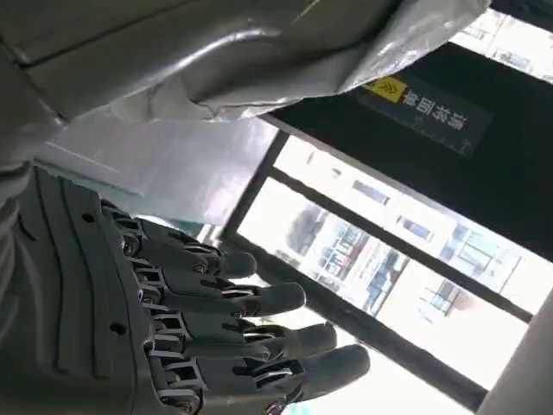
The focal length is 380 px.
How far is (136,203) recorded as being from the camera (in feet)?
1.654

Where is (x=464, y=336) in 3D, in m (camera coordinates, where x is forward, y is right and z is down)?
(2.523, 1.293, 0.889)

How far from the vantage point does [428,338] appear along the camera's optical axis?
2582 mm

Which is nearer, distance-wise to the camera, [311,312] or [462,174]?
[462,174]

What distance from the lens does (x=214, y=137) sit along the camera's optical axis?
2.066 feet

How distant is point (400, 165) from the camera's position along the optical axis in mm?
369

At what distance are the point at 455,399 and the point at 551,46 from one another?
2.355 m

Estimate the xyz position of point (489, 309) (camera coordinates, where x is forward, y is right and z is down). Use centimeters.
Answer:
(250.0, 145.4, 69.3)

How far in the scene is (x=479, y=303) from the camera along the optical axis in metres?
2.522

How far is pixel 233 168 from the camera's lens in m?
0.776

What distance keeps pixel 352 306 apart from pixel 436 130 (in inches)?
99.34

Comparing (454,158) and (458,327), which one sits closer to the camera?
(454,158)

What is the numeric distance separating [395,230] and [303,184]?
0.771 metres

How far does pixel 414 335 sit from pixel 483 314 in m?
0.485

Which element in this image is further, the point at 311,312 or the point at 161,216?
the point at 311,312

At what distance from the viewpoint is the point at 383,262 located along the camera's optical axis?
271.0 centimetres

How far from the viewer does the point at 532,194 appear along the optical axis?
1.120 feet
